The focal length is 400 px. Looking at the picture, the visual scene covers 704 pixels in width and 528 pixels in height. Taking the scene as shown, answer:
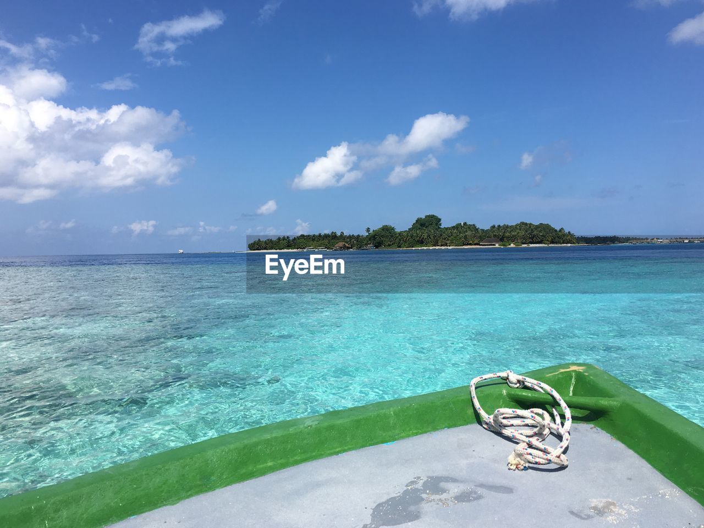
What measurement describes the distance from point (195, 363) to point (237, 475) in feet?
17.6

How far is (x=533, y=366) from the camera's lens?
23.6 feet

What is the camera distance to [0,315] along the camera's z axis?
12633mm

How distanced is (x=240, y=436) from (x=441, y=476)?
50.7 inches

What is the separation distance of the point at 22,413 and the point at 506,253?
8170cm

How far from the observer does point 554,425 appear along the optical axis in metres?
2.85

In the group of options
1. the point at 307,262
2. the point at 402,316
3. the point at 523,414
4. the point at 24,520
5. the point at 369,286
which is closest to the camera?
the point at 24,520

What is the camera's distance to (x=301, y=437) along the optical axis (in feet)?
8.66

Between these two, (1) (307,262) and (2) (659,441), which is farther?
(1) (307,262)

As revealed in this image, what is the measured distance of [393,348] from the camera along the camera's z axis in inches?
328

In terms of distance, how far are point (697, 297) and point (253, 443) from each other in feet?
61.9

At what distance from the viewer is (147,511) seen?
2.21 metres

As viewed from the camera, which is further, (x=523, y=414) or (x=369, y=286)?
(x=369, y=286)

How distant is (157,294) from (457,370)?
52.1 feet

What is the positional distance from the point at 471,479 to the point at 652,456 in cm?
118

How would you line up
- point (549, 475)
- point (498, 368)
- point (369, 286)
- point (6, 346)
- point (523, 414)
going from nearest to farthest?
point (549, 475) < point (523, 414) < point (498, 368) < point (6, 346) < point (369, 286)

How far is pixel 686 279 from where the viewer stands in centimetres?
2200

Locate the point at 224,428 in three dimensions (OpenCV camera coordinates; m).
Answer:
(-1.56, 2.01, 4.89)

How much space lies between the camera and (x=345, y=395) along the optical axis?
5906mm

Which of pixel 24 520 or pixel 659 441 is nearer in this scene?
pixel 24 520

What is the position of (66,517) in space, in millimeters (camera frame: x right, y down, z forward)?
(-1446, 1287, 2027)

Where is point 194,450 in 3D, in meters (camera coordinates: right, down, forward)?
(-0.95, 1.13, 2.42)

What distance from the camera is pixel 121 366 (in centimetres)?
718
